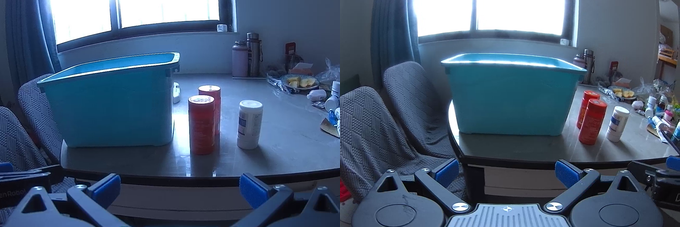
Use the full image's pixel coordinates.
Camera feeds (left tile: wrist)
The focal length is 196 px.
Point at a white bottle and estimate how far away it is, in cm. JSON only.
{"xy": [249, 124], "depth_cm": 35.4}
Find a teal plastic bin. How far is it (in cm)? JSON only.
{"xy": [110, 107], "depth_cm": 35.3}
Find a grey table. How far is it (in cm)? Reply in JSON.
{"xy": [288, 142], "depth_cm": 39.2}
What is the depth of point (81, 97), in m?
0.338
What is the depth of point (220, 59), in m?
1.009
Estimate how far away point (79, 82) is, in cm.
31.9
